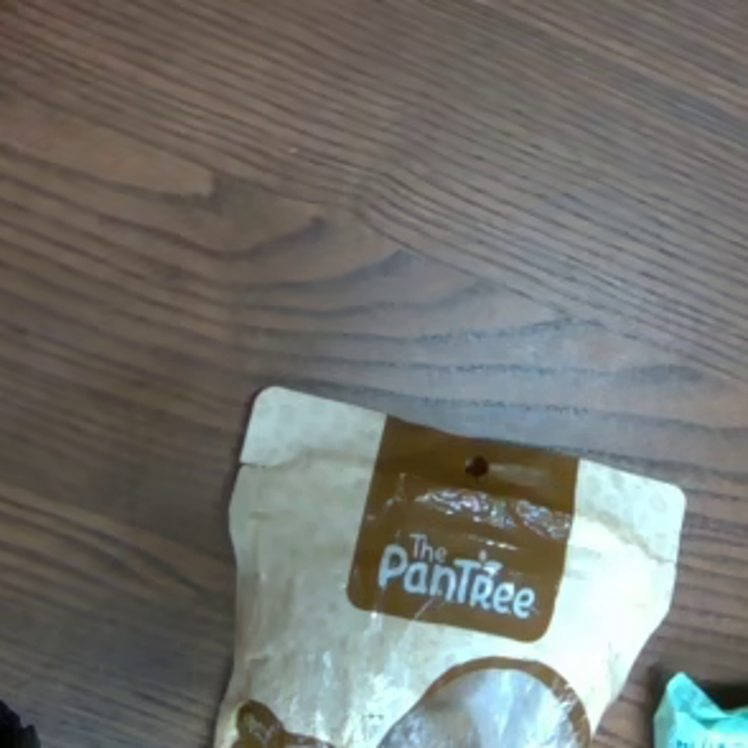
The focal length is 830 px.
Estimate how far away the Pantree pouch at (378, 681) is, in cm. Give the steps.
True size ≈ 12.7 cm
Edge pixels: (236, 655), (596, 722)
Size in the image = sqrt((596 - 236)^2 + (722 - 655)^2) = 366 px
Depth = focal length * true size / size in the image = 830 * 12.7 / 366 = 28.8 cm
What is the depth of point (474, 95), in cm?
28.9
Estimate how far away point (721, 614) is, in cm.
31.5
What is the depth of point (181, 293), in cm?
28.1
